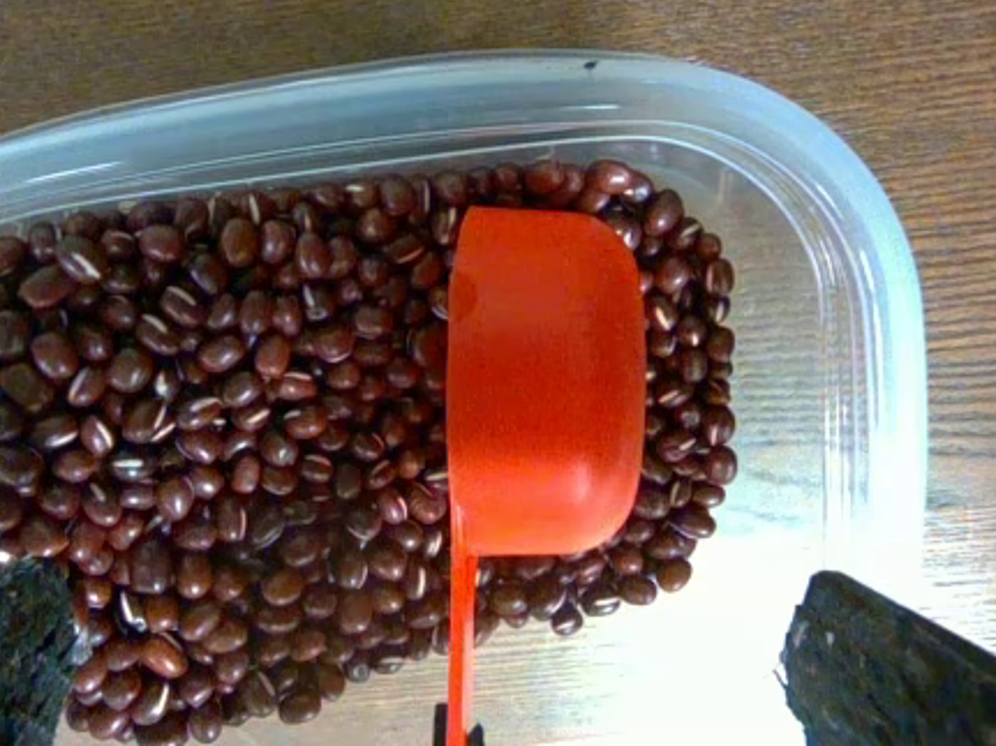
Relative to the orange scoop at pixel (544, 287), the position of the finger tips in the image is lower.
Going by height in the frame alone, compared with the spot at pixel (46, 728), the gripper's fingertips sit higher.
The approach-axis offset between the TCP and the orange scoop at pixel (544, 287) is 2.9 centimeters.
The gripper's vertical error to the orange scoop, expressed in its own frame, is 3.2 centimeters up.
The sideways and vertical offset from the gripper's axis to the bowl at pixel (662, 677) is 5.8 centimeters to the right and 9.4 centimeters down.
